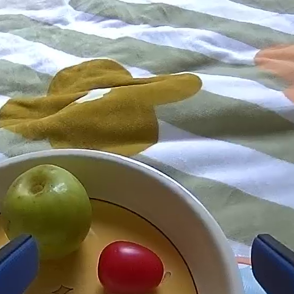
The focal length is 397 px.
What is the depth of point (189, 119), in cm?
54.2
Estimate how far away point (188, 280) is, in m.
0.213
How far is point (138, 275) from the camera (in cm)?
20.1
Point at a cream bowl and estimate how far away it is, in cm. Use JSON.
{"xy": [206, 224], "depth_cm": 20.8}
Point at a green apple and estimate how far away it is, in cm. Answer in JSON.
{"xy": [47, 211], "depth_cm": 20.2}
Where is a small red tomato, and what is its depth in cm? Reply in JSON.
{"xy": [130, 267], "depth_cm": 20.2}
